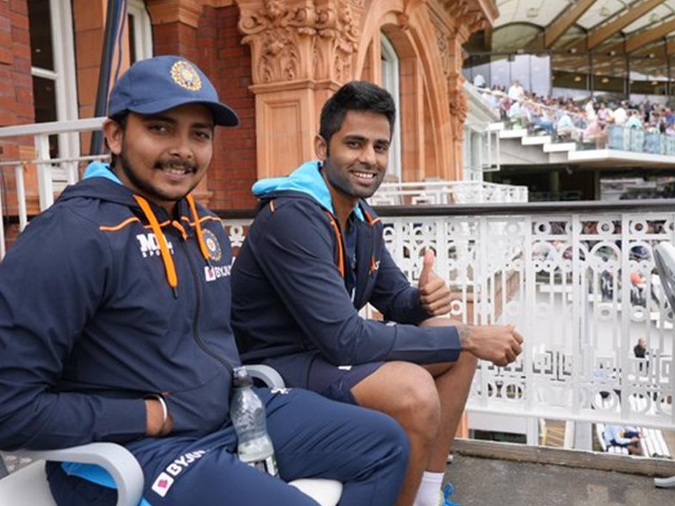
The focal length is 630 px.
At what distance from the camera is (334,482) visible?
5.15 ft

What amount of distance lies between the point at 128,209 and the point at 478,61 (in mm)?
36229

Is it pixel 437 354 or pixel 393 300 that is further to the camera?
pixel 393 300

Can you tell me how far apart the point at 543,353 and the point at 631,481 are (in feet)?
2.43

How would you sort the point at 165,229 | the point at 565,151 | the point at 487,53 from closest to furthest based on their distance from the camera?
1. the point at 165,229
2. the point at 565,151
3. the point at 487,53

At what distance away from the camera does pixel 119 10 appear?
264cm

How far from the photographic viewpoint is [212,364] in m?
1.57

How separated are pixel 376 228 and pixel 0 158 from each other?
2.75 metres

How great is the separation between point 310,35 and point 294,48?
0.22 m

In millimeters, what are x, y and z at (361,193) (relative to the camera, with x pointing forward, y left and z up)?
(2172, -83, 203)

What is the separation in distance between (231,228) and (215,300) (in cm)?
233

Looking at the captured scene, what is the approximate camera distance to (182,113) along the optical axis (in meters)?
1.54

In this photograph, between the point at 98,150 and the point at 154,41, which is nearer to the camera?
the point at 98,150

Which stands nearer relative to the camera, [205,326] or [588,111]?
[205,326]

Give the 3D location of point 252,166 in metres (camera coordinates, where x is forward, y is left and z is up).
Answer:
(7.09, 0.96, 0.98)

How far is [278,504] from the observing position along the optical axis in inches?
51.5

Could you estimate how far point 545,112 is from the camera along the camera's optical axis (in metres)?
27.7

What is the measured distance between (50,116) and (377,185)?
433 centimetres

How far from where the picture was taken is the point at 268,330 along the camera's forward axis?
212cm

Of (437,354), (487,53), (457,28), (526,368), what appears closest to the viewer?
(437,354)

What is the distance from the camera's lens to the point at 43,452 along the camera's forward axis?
132 centimetres

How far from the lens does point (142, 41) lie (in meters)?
6.43

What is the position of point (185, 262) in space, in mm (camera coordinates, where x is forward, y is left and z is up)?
(1576, 378, -24)
